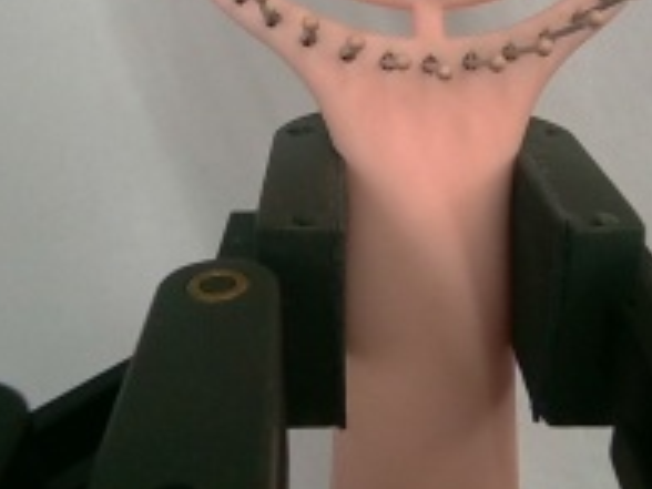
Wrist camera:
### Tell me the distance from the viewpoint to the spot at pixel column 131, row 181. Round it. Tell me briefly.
Along the camera's viewing axis, the spot at pixel column 131, row 181 is 6 in out.

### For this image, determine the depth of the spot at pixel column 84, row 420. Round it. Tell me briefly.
The spot at pixel column 84, row 420 appears at a camera distance of 3 in.

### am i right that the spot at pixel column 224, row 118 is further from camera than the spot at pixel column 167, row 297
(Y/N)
Y

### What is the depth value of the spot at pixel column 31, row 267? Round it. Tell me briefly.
Along the camera's viewing axis, the spot at pixel column 31, row 267 is 6 in out.

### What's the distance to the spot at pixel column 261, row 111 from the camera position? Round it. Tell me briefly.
The depth of the spot at pixel column 261, row 111 is 6 in.

